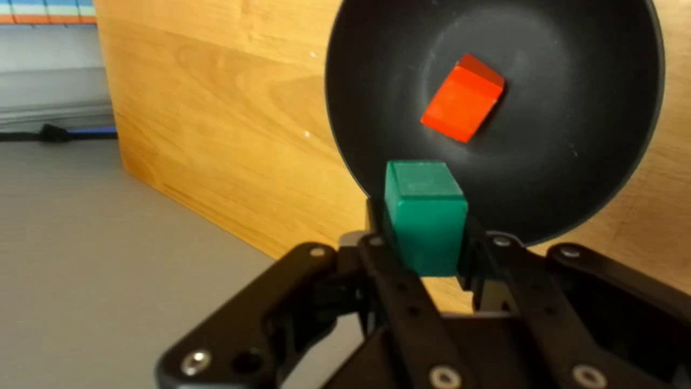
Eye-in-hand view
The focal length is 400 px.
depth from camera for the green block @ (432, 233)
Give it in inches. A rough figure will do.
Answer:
5 in or so.
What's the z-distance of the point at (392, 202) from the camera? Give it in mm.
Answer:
Maybe 144 mm.
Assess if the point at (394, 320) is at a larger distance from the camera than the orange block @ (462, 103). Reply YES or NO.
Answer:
NO
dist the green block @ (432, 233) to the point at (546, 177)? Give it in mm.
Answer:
The distance is about 145 mm.
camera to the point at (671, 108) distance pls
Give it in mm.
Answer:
Around 209 mm.
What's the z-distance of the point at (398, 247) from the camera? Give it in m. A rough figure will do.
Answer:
0.14 m.
